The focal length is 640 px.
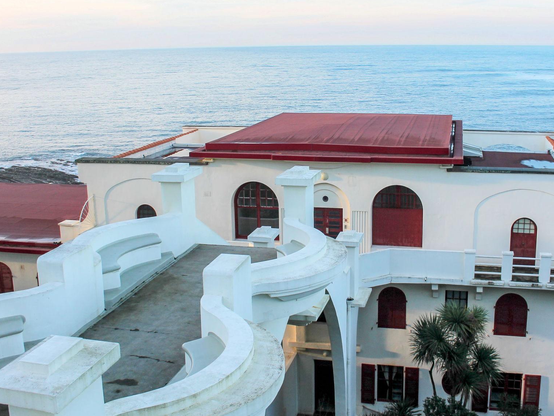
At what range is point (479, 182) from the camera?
20429 millimetres

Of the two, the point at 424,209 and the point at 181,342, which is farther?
the point at 424,209

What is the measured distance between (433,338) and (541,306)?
4999mm

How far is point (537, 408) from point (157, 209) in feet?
48.8

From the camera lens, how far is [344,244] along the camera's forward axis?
59.6 ft

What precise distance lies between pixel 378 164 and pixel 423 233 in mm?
2809

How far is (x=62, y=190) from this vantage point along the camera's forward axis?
31.6 m

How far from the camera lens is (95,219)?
79.0 ft

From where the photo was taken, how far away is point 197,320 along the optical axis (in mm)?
10653

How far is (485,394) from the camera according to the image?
21.7 metres

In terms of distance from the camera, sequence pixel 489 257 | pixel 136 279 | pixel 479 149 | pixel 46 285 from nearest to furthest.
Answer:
pixel 46 285 < pixel 136 279 < pixel 489 257 < pixel 479 149

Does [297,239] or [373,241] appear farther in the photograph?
[373,241]

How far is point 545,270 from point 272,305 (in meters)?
11.7

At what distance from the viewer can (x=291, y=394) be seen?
23181 millimetres

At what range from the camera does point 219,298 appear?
9365 millimetres

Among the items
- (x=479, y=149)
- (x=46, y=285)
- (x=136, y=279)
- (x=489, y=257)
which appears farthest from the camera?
(x=479, y=149)

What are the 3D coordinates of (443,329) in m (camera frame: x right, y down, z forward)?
(4.89, 3.56, 18.68)

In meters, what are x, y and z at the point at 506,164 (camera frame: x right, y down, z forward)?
(9.02, -1.70, 24.69)

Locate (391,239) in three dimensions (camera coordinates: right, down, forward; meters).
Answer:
(3.91, 1.07, 21.61)

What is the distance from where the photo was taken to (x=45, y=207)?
2845 centimetres

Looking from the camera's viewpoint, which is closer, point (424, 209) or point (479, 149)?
point (424, 209)

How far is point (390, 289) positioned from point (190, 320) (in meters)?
12.4

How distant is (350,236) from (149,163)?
27.2 feet
